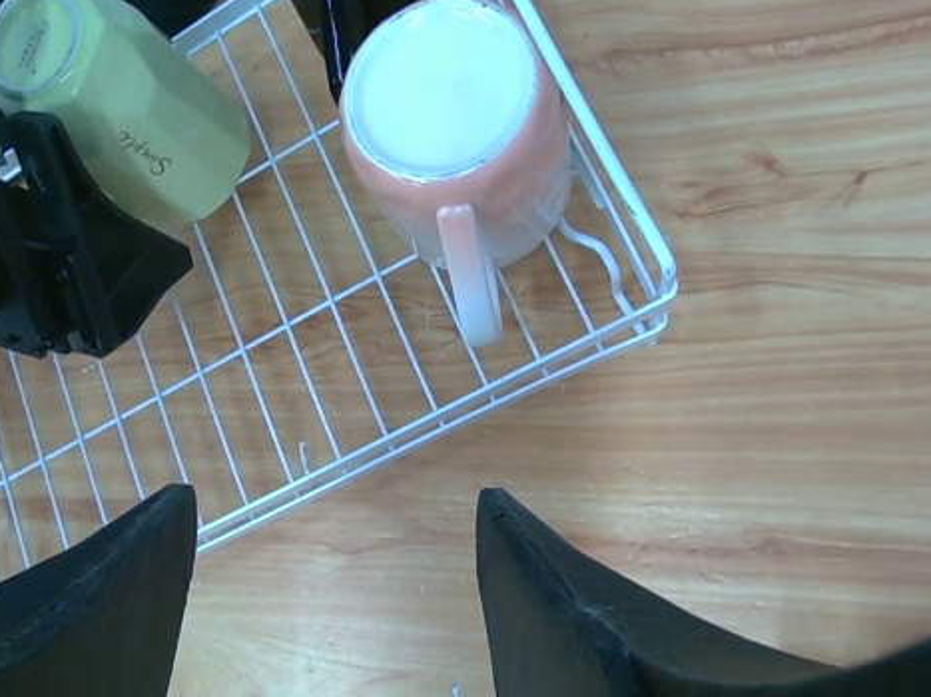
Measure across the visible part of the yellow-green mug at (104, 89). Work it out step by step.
True size ~ 12.1 cm
Endpoints: (2, 6), (229, 191)
Size in the image = sqrt((229 - 2)**2 + (191 - 6)**2) = 293 px
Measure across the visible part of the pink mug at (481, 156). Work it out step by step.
True size ~ 11.5 cm
Endpoints: (391, 18), (539, 245)
Size in the image = sqrt((539 - 391)**2 + (245 - 18)**2) = 271 px
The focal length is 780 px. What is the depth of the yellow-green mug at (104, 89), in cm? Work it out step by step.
Depth = focal length * true size / size in the image = 780 * 12.1 / 293 = 32.2 cm
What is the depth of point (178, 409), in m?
0.453
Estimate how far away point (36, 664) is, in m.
0.078
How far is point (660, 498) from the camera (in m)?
0.369
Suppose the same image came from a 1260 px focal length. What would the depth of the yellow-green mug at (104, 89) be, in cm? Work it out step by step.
Depth = focal length * true size / size in the image = 1260 * 12.1 / 293 = 52.0 cm
